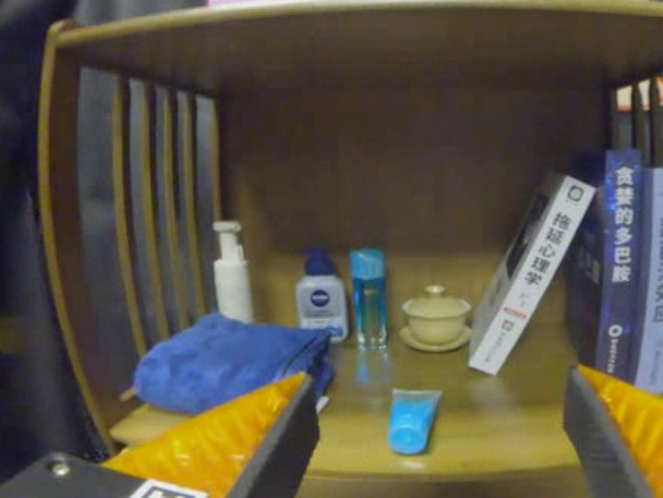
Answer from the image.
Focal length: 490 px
Looking at this photo, what's the depth of the blue tube at pixel (414, 419)? About 38.2cm.
closer one? point (361, 483) / the countertop at pixel (495, 414) Looks like point (361, 483).
Tell me: point (220, 267) or point (621, 182), which is nearer the camera? Pretty sure it's point (621, 182).
Checking: how far is point (546, 425) from my camera right now? Looks like 38.1cm.
Between point (140, 223) and point (32, 306), which is at greater depth? Point (32, 306) lies farther out.
Report the depth value at point (620, 77). That's 44.1cm.
Straight-line distance, the countertop at pixel (495, 414) to the blue tube at pixel (414, 419)? Around 8.9cm.
How distant is point (361, 483) from point (140, 223)? approx 35.3cm
